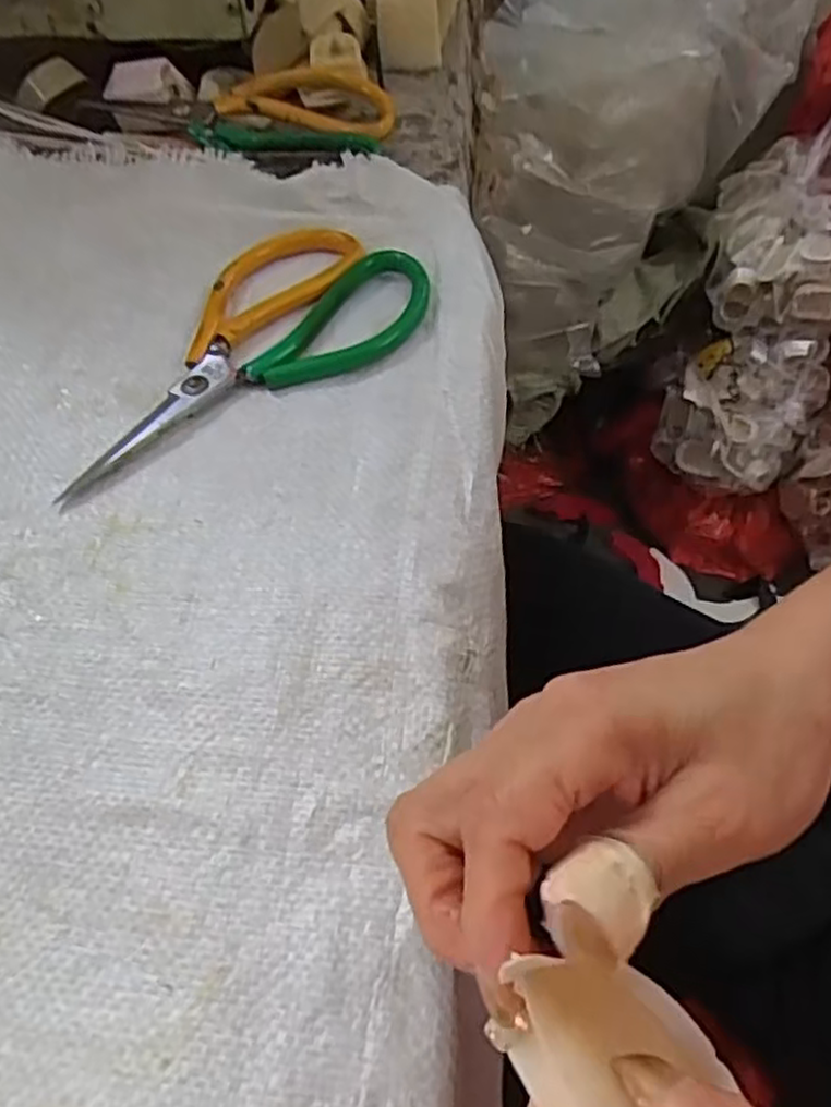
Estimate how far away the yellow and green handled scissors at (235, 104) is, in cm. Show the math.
Edge pixels: (109, 110), (393, 110)
Physical size parallel to the image plane ≈ 16.3 cm
Size in the image = 393 - 109 = 284 px
Focal length ≈ 830 px
Distance = focal length × physical size / size in the image = 830 × 16.3 / 284 = 47.6 cm
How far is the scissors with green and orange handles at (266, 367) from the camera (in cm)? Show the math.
Edge pixels: (55, 500), (412, 336)
Physical size parallel to the image plane ≈ 17.9 cm
Size in the image = √((412 - 55)² + (500 - 336)²) = 393 px
Distance = focal length × physical size / size in the image = 830 × 17.9 / 393 = 37.8 cm
